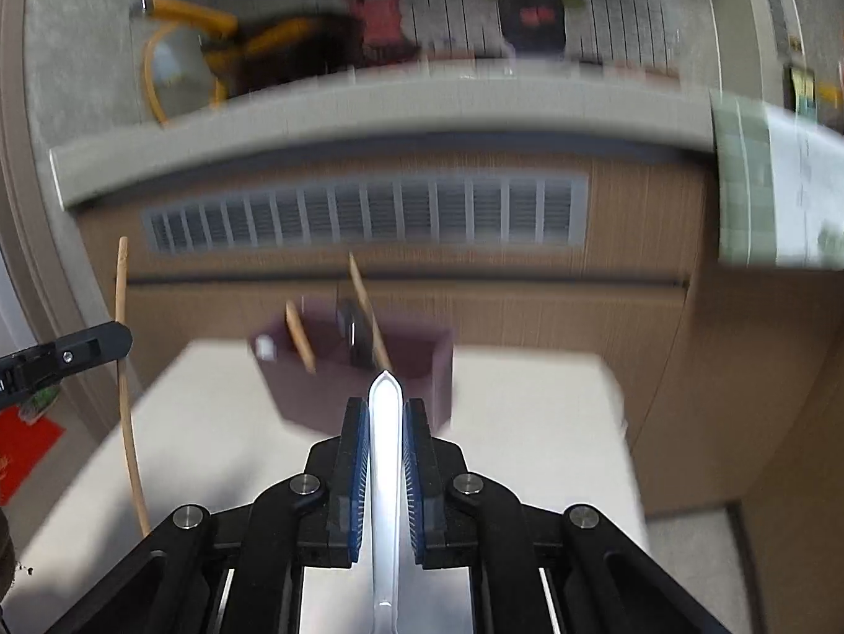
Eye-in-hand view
How far off is the maroon holder from whoever took this picture (centimeters)?
35 centimeters
I'm wondering whether the grey vent near (429, 208) is less wide than 5 centimeters.
no
dist the grey vent near (429, 208) to the maroon holder near (419, 345) (centimeters)?
15 centimeters
